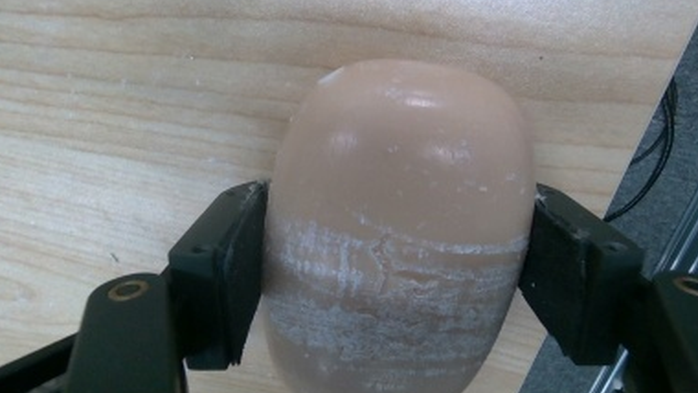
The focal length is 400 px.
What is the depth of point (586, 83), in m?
0.091
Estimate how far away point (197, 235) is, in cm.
6.7
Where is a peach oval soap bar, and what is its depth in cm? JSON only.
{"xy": [405, 186], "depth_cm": 7.0}
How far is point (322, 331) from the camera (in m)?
0.078
